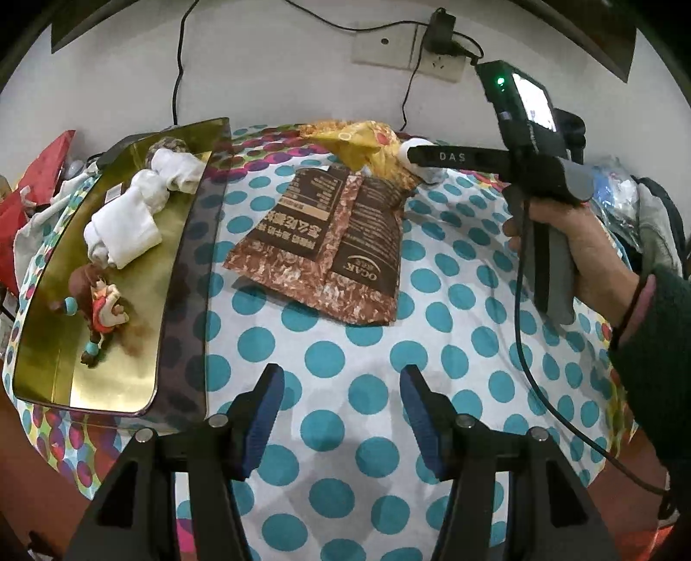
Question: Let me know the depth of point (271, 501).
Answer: 4.3 inches from the camera.

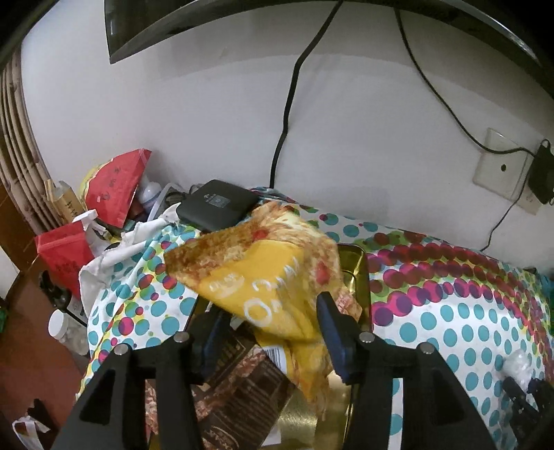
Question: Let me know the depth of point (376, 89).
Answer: 7.2 inches from the camera.

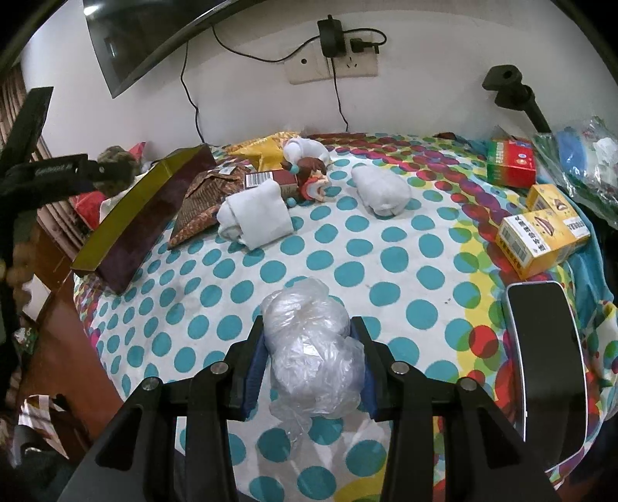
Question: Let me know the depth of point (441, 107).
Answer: 11.8 inches from the camera.

